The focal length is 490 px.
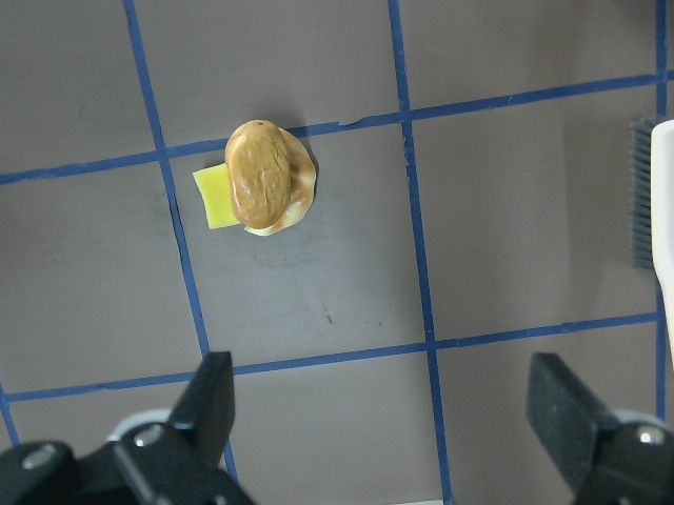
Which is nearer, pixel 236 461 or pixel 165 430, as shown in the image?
pixel 165 430

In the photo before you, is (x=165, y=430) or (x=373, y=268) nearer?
(x=165, y=430)

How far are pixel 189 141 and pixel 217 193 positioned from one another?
66mm

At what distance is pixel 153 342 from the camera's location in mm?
512

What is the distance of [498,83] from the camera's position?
0.457 m

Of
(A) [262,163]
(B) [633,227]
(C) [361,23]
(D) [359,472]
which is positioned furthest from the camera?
(D) [359,472]

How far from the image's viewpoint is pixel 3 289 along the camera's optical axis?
50.0 centimetres

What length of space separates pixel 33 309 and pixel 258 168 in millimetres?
302

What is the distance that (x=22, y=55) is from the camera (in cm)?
45.8

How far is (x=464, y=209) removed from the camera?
0.478 meters

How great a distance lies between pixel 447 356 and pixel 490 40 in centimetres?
31.0

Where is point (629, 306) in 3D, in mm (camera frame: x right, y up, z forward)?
(290, -56, 490)

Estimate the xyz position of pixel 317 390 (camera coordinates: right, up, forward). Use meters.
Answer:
(-0.026, -0.148, 0.518)

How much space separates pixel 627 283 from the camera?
487 millimetres

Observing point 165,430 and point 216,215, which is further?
point 216,215

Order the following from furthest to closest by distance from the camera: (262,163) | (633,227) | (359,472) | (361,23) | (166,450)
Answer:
1. (359,472)
2. (633,227)
3. (361,23)
4. (262,163)
5. (166,450)

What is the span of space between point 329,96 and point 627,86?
280 millimetres

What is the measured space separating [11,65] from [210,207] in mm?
235

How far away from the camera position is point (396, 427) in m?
0.522

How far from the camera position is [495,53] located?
45.2 centimetres

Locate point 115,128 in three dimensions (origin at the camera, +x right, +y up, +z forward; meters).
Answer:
(-0.218, 0.118, 0.469)

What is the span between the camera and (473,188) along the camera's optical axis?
18.65 inches

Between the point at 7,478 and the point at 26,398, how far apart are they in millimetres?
533
